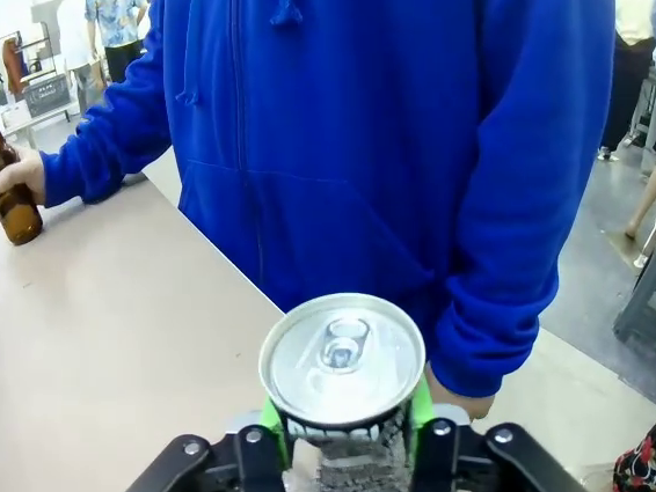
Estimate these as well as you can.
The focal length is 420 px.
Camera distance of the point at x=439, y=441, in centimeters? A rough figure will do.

around 9 cm

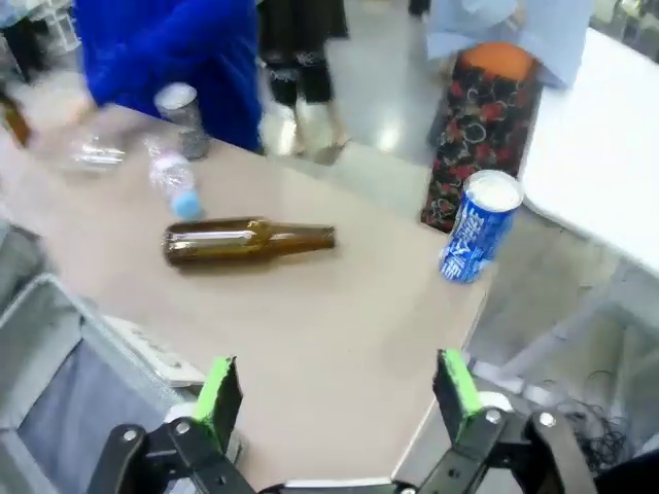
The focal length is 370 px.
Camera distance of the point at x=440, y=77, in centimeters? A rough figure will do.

around 224 cm

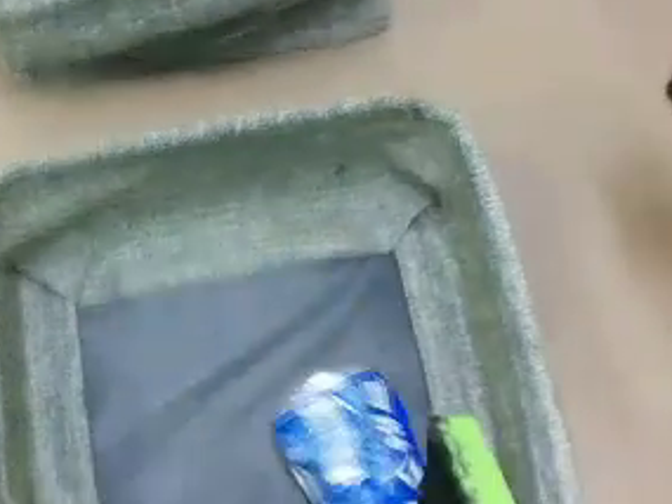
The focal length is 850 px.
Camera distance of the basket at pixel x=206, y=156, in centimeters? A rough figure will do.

around 37 cm

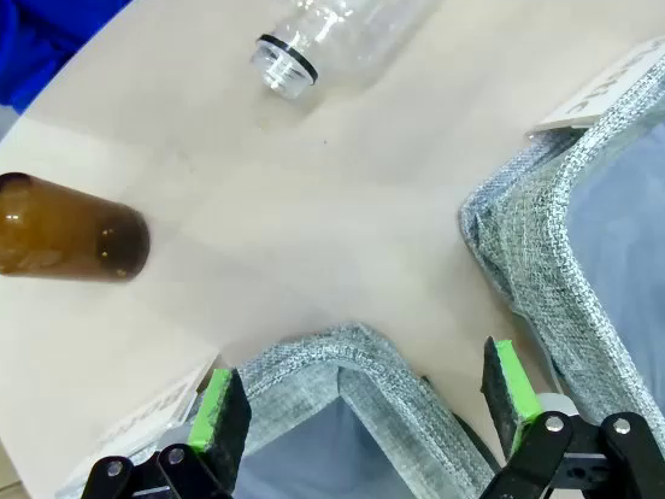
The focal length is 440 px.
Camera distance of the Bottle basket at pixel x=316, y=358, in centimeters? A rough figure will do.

around 18 cm

